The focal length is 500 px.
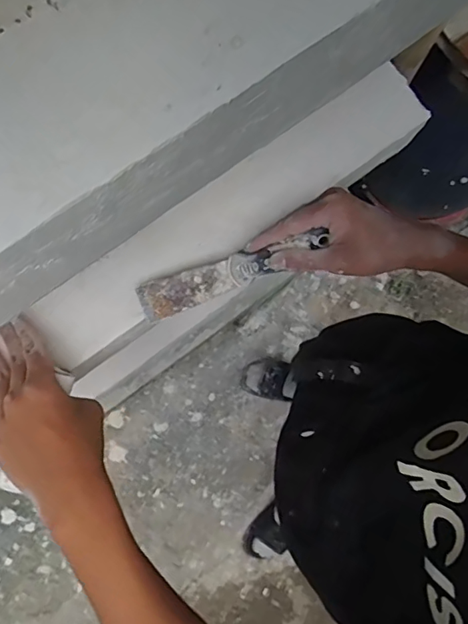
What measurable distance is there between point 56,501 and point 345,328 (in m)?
0.39

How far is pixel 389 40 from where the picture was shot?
0.26 meters

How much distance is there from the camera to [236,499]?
57.64 inches

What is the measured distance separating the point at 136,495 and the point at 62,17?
4.660 ft

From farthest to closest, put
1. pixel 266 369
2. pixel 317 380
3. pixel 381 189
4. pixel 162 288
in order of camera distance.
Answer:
pixel 266 369, pixel 381 189, pixel 317 380, pixel 162 288

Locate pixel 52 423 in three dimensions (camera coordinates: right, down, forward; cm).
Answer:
(-14.1, 8.6, 40.2)

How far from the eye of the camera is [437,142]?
1052 millimetres

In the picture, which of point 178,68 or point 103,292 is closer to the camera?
point 178,68

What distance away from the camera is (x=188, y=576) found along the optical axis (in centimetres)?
144.1

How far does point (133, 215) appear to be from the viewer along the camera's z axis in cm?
25.2

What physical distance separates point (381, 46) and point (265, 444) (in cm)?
134.0

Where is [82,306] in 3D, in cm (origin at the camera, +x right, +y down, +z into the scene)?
(-14.1, -0.6, 47.2)

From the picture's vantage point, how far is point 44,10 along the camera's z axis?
21.2 centimetres

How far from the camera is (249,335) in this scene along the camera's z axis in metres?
1.53

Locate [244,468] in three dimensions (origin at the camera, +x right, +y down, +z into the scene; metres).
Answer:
(0.031, 0.444, 1.484)

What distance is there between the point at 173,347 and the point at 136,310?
56.0cm

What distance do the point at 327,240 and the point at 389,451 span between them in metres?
0.18

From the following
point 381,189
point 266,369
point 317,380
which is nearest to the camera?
point 317,380

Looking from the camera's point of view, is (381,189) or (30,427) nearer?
(30,427)

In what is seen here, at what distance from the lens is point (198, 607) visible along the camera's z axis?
1421 mm

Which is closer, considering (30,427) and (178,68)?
(178,68)

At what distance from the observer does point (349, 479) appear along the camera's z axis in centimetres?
44.3

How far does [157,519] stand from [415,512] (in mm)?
1194
